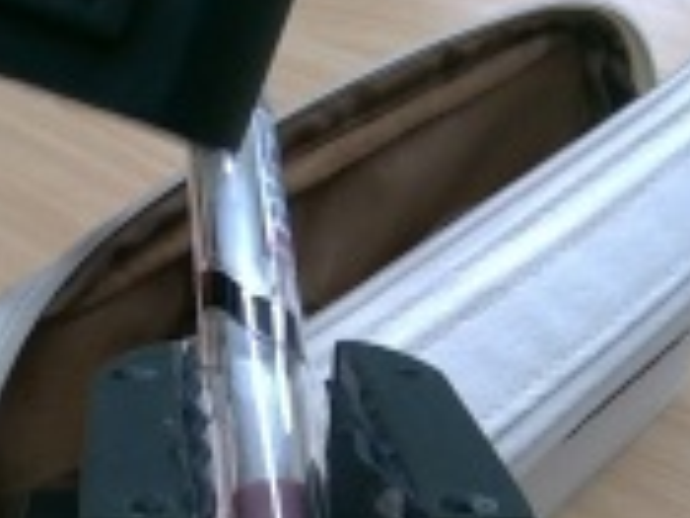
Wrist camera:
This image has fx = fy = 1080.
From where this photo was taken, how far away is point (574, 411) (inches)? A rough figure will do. 7 in
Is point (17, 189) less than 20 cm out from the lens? no
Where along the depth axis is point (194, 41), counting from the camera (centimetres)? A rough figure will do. 12 cm
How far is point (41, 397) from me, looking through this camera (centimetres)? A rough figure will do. 19 cm
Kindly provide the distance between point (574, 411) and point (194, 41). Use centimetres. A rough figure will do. 10 cm
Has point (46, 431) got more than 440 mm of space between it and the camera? no
